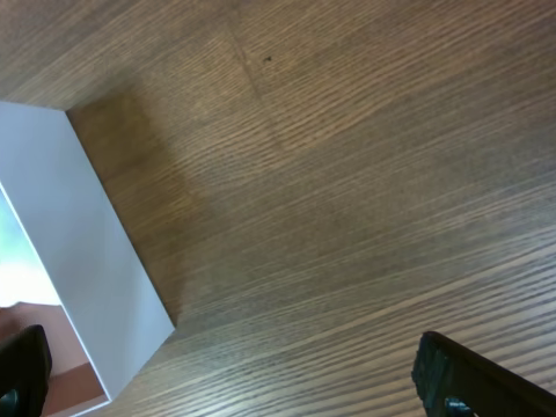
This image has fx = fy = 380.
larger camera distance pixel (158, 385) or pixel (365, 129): Pixel (158, 385)
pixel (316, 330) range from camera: 27.2 centimetres
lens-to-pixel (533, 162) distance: 24.1 centimetres
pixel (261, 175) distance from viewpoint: 26.2 centimetres
